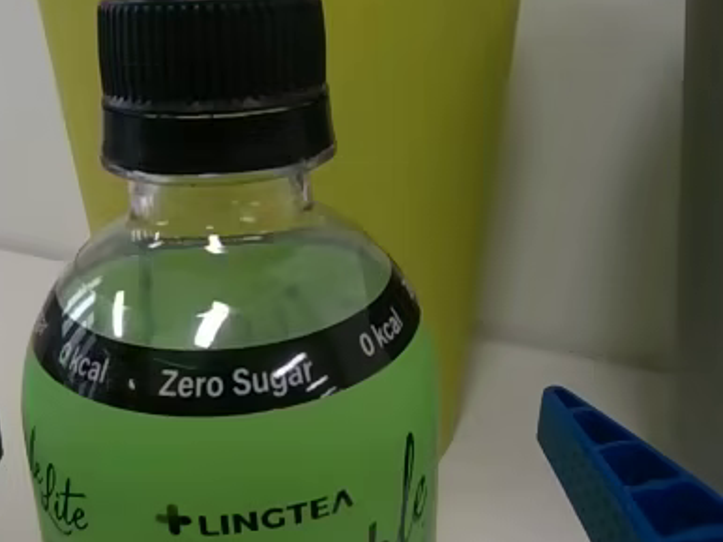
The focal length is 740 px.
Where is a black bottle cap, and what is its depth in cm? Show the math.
Pixel: (188, 81)
Endpoints: (101, 85), (324, 78)
Apparent size = √((324 − 101)² + (85 − 78)²) = 223 px
True size ≈ 2.9 cm
Depth = focal length × true size ÷ apparent size = 740 × 2.9 ÷ 223 = 9.6 cm
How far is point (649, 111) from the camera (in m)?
0.348
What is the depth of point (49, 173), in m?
0.529
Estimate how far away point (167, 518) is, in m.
0.086
